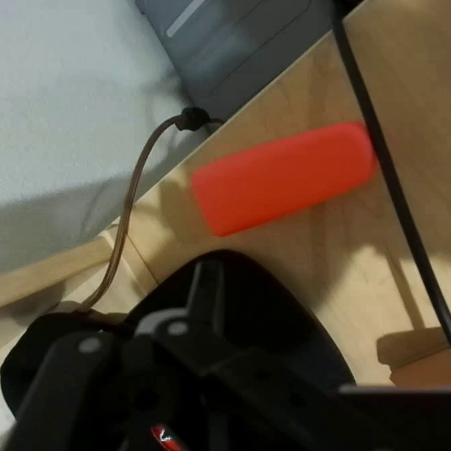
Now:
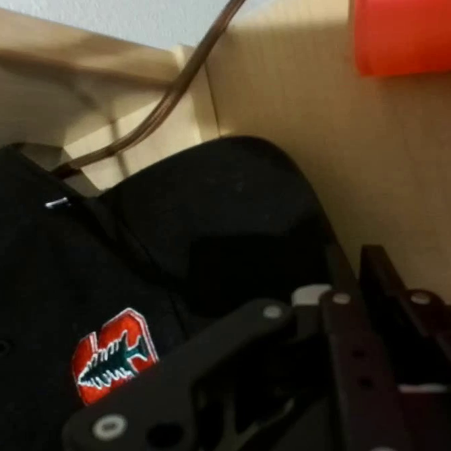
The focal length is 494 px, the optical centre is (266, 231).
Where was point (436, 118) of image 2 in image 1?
[267, 237]
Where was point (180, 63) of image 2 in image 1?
[111, 243]
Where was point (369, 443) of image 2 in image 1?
on the gripper
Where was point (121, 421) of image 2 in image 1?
on the gripper
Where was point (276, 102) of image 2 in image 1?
[178, 246]
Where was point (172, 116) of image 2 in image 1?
[117, 273]
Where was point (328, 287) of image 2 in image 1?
on the gripper
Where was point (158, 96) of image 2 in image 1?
[104, 265]
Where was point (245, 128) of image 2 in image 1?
[165, 265]
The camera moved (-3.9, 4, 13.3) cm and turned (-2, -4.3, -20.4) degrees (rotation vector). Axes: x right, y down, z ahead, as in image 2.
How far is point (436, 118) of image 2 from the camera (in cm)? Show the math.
In image 1: (267, 237)
Lens distortion: small
Corrected for the turn = (267, 237) rotated by (2, 4.3, 20.4) degrees = (304, 227)
Disparity in x = 304 - 436 = -132 px
Pixels from centre = 304 - 266 = 38 px
Depth = (focal length · move right - pixels from centre · move ahead) / disparity = (494 · (-3.9) - 38 · 13.3) / (-132) = (-1926.6 - 505.4) / (-132) = -2432 / (-132) = 18.4 cm
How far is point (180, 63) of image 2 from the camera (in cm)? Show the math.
In image 1: (111, 243)
Lens distortion: small
Corrected for the turn = (111, 243) rotated by (2, 4.3, 20.4) degrees = (158, 179)
Disparity in y = 179 - 63 = 116 px
Pixels from centre = 179 - 231 = -52 px
Depth = (focal length · move down - pixels from centre · move ahead) / disparity = (494 · 4 - (-52) · 13.3) / 116 = (1976 - (-691.6)) / 116 = 2667.6 / 116 = 23.0 cm
